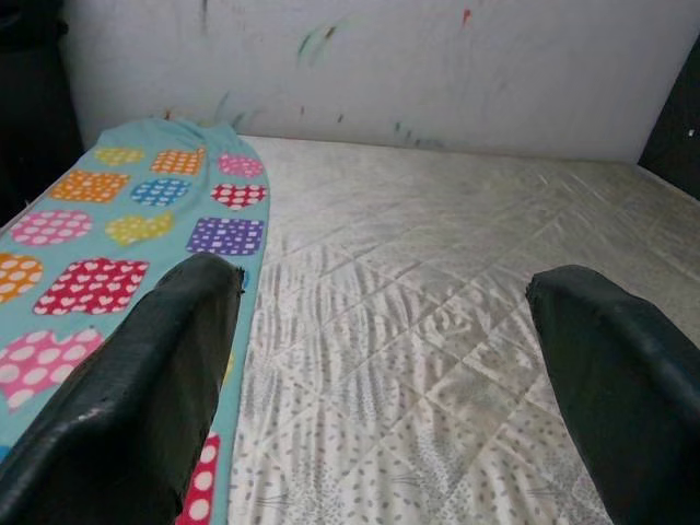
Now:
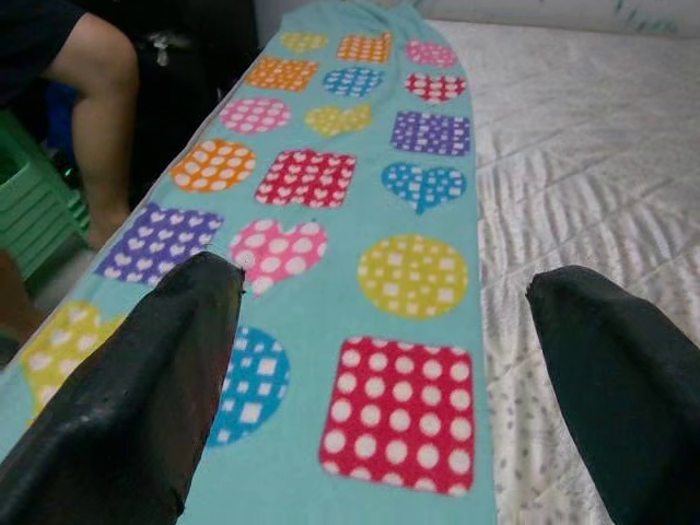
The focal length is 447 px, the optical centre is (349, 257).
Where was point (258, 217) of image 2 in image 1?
[32, 329]
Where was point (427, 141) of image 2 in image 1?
[221, 243]
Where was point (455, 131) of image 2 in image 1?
[249, 233]
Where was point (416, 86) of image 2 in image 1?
[221, 195]
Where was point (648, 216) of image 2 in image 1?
[397, 294]
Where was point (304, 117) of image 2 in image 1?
[105, 227]
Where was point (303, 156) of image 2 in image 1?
[95, 265]
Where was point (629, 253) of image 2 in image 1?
[377, 327]
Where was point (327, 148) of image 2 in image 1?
[122, 255]
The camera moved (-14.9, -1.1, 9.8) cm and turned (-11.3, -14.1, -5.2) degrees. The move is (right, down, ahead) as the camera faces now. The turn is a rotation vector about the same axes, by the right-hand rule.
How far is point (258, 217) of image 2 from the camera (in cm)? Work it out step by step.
Match in image 1: (32, 329)
Lens distortion: small
Corrected for the turn = (32, 329) rotated by (11.3, 14.1, 5.2) degrees = (176, 216)
Shift in x = 176 − 258 = -82 px
Pixels from centre = 176 − 349 = -173 px
Depth = (focal length × move right − pixels from centre × move ahead) / shift = (447 × (-14.9) − (-173) × 9.8) / (-82) = (-6660.3 − (-1695.4)) / (-82) = -4964.9 / (-82) = 60.5 cm
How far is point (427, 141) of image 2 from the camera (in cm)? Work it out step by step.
Match in image 1: (221, 243)
Lens distortion: small
Corrected for the turn = (221, 243) rotated by (11.3, 14.1, 5.2) degrees = (338, 148)
Shift in x = 338 − 427 = -89 px
Pixels from centre = 338 − 349 = -11 px
Depth = (focal length × move right − pixels from centre × move ahead) / shift = (447 × (-14.9) − (-11) × 9.8) / (-89) = (-6660.3 − (-107.8)) / (-89) = -6552.5 / (-89) = 73.6 cm
